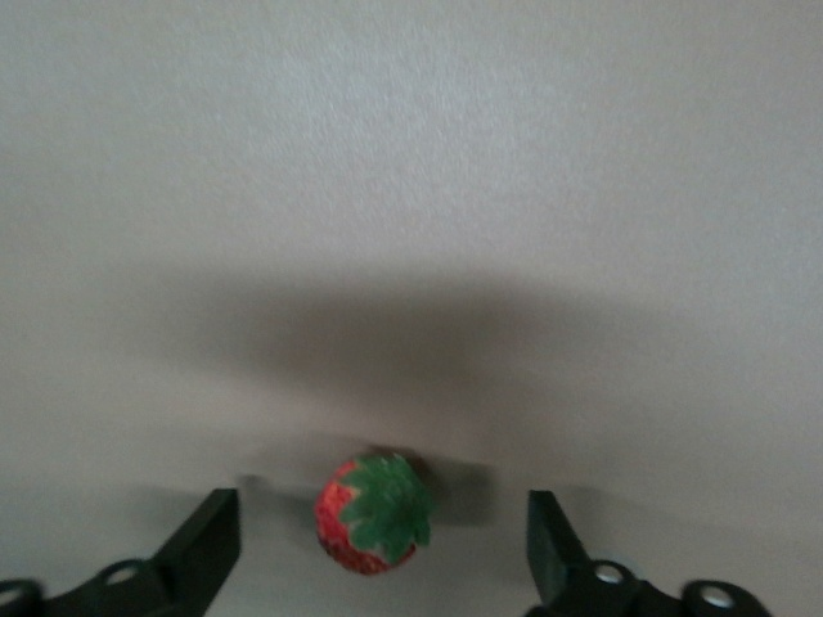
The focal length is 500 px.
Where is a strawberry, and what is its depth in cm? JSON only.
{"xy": [374, 513], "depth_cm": 13.6}
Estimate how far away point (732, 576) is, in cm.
15.9
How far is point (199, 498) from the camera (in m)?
0.15
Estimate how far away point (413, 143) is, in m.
0.14
